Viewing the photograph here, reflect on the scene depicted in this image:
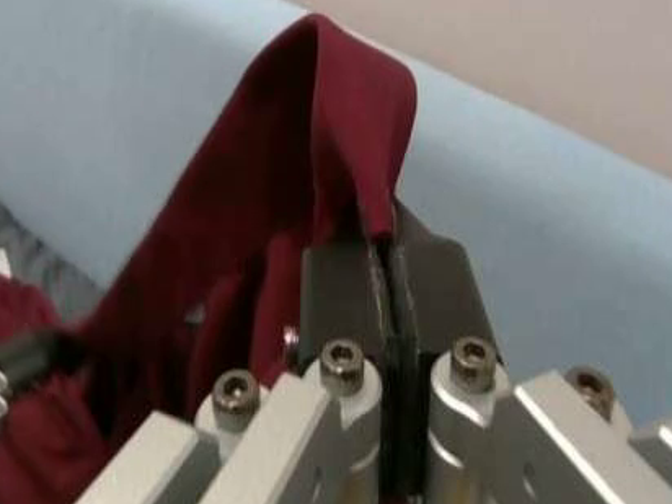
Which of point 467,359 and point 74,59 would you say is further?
point 74,59

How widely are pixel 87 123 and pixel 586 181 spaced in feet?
2.205

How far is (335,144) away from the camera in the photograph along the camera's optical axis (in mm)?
133

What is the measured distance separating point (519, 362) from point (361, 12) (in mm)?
365

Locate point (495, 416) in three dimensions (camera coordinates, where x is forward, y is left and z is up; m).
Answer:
(0.086, -0.026, -0.020)

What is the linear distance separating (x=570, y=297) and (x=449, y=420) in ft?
1.517

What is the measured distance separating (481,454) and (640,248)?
460mm

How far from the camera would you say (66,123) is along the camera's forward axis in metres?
0.795

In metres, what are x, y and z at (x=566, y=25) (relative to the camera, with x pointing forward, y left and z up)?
(0.553, -0.242, 0.178)

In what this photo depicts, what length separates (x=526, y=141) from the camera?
521 millimetres

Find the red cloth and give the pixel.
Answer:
(312,167)

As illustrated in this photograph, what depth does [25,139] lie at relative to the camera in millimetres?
849

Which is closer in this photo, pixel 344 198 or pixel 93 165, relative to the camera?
pixel 344 198

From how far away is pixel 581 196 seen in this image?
496mm

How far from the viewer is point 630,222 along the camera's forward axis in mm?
481

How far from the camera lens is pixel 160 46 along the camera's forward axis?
66.8 cm

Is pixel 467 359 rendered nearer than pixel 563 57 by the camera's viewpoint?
Yes

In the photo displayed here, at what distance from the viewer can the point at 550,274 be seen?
20.07 inches
